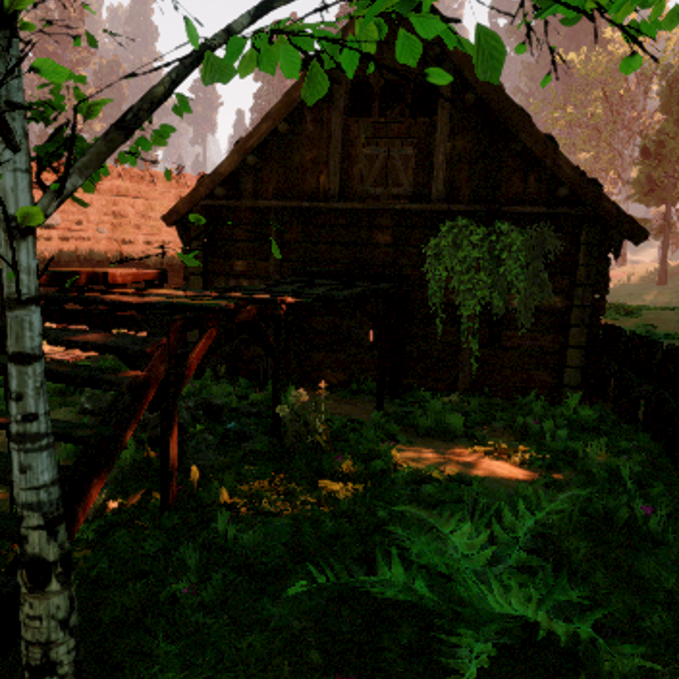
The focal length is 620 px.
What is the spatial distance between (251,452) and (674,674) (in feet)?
12.9

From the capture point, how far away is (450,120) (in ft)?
40.3

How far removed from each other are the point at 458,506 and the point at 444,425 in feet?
10.5

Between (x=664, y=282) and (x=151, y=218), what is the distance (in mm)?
36748

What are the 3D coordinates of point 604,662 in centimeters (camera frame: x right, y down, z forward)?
(121, 149, 282)

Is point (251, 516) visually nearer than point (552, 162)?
Yes

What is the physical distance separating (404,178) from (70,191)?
1094 centimetres

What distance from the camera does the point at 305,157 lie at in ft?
42.6

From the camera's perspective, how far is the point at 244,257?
1315cm

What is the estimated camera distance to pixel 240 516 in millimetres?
4641

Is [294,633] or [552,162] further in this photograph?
[552,162]

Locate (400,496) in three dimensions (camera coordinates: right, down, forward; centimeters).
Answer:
(49, 130, 504)

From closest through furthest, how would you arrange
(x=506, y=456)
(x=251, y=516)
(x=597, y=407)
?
(x=251, y=516) < (x=506, y=456) < (x=597, y=407)

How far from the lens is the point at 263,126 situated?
1252 cm

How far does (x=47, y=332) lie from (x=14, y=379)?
8.04 ft

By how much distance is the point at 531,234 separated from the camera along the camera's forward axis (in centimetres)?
1179

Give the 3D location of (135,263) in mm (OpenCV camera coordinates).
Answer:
(-10133, -3715, 30284)

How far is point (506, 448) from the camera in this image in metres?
7.25

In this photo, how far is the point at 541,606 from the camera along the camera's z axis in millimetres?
3155

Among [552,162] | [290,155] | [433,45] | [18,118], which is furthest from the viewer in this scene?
[290,155]

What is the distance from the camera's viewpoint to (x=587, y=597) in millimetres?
3771

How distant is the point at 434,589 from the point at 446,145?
33.9ft

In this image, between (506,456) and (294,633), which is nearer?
(294,633)
